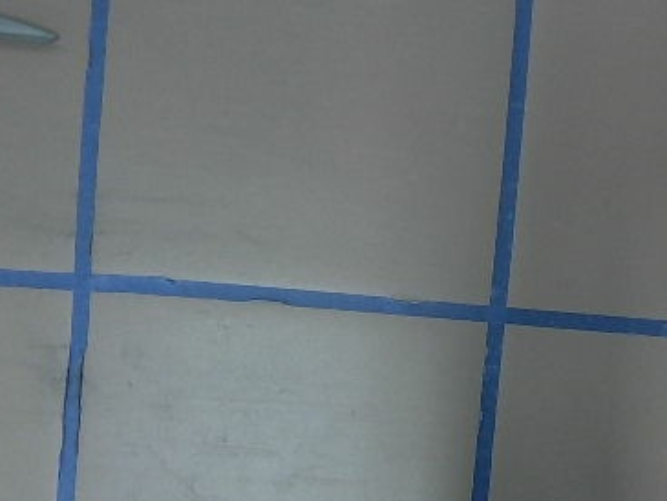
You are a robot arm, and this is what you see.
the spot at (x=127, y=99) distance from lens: 508 millimeters
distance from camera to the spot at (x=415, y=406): 490 millimeters
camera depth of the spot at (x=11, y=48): 514 millimeters
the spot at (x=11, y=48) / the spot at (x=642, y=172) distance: 370 millimeters
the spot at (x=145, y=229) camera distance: 506 millimeters
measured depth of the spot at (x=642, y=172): 479 millimeters
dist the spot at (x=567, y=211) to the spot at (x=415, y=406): 145 millimeters
